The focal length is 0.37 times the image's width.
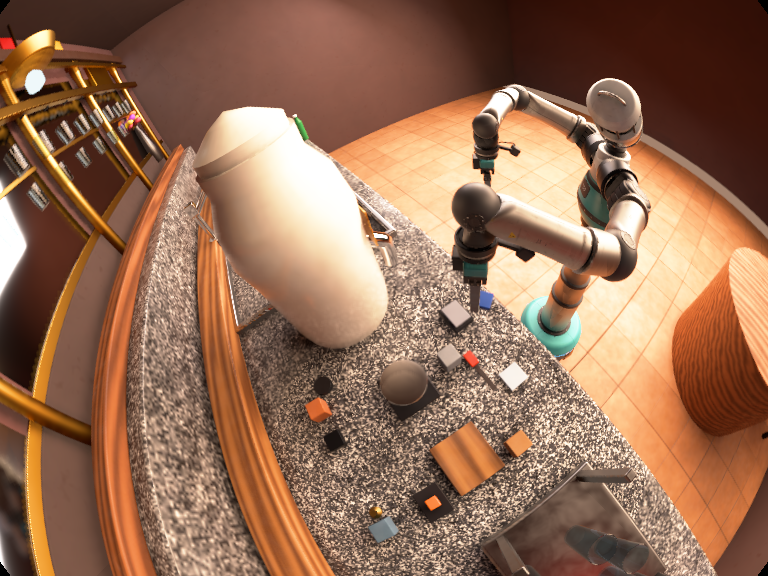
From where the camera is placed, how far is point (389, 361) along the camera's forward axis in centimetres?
81.4

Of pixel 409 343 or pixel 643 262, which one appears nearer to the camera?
pixel 409 343

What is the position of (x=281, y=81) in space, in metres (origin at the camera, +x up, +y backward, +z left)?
(2.688, -2.852, 1.334)

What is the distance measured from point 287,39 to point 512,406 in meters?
4.204

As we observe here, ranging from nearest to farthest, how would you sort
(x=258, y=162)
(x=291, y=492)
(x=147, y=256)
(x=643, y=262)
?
(x=258, y=162), (x=291, y=492), (x=147, y=256), (x=643, y=262)

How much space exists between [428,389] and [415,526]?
1.234 ft

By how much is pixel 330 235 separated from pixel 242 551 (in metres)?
0.832

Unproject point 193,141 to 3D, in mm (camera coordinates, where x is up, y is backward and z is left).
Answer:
(1895, -2757, 2464)

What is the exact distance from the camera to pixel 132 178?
1.498m

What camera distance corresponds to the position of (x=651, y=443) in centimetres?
99.8

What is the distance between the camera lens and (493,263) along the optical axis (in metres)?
2.075

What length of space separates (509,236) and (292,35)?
4003mm

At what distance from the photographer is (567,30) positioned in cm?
261.0

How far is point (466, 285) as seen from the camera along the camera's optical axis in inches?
35.39

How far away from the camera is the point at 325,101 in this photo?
10.962 feet

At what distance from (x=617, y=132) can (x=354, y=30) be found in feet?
13.268

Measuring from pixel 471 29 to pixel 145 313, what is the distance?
225.90 inches

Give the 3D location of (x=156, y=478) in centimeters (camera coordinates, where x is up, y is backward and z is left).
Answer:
(-42.9, -38.9, 51.2)

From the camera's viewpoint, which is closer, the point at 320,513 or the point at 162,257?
the point at 320,513

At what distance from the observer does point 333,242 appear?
575mm

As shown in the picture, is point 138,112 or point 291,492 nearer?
point 291,492

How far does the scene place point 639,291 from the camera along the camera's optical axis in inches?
61.87

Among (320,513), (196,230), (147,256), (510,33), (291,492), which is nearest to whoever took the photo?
(320,513)
